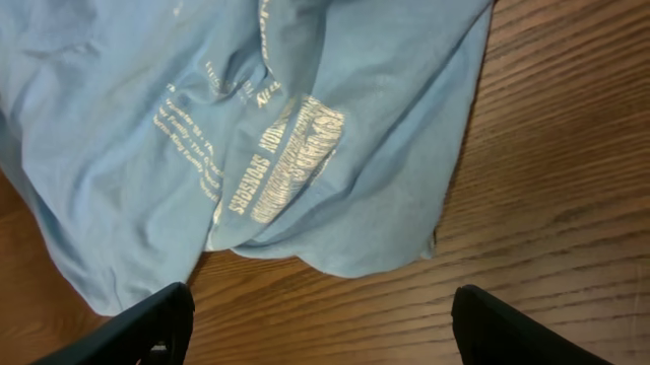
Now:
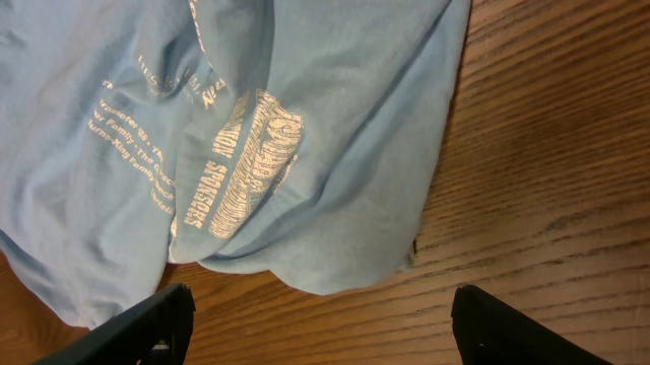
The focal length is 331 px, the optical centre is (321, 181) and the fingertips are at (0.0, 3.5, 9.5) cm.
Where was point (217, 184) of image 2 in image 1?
[260, 175]
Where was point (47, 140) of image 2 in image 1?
[111, 134]
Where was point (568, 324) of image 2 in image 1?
[574, 312]
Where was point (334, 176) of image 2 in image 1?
[365, 172]
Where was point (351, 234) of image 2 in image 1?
[381, 220]
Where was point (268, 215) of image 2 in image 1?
[304, 205]
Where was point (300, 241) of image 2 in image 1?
[334, 225]
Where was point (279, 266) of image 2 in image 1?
[313, 248]
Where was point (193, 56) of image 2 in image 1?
[250, 65]
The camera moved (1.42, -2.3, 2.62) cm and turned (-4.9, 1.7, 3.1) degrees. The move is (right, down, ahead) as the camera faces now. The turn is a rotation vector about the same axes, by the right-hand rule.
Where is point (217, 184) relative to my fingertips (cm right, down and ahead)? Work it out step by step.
Match in image 1: (260, 175)
Lens distortion: small
With the camera's turn undone = (260, 175) rotated by (4.9, -1.7, -3.1) degrees = (248, 150)
Shift in y = 150 - 184 = -34 px
Pixels from centre = 150 - 181 = -31 px
Depth = (focal length * move down - pixels from centre * move ahead) / shift = (331 * (-2.3) - (-31) * 2.62) / (-34) = (-761.3 - (-81.22)) / (-34) = -680.08 / (-34) = 20.0 cm
Right of the camera = (x - centre x) * depth / focal length = (217 - 321) * 20.0 / 331 = -6.3 cm
Down from the camera = (y - centre y) * depth / focal length = (184 - 181) * 20.0 / 331 = 0.2 cm
From the fingertips = (right, down, depth) - fingertips = (-6.3, 0.2, 20.0) - (0.0, 3.5, 9.5) = (-6.3, -3.3, 10.5) cm
Between the fingers? no
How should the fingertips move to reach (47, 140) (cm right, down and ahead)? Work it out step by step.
Match in image 1: (111, 134)
Lens distortion: small
With the camera's turn undone = (111, 134) rotated by (4.9, -1.7, -3.1) degrees = (91, 116)
Shift in x = 91 - 47 = 44 px
Pixels from centre = 91 - 321 = -230 px
Depth = (focal length * move right - pixels from centre * move ahead) / shift = (331 * 1.42 - (-230) * 2.62) / 44 = (470.02 - (-602.6)) / 44 = 1072.62 / 44 = 24.4 cm
Right of the camera ~ -20.6 cm
Down from the camera ~ -3.0 cm
From the fingertips = (right, down, depth) - fingertips = (-20.6, -3.0, 24.4) - (0.0, 3.5, 9.5) = (-20.6, -6.5, 14.9) cm
Between the fingers? no
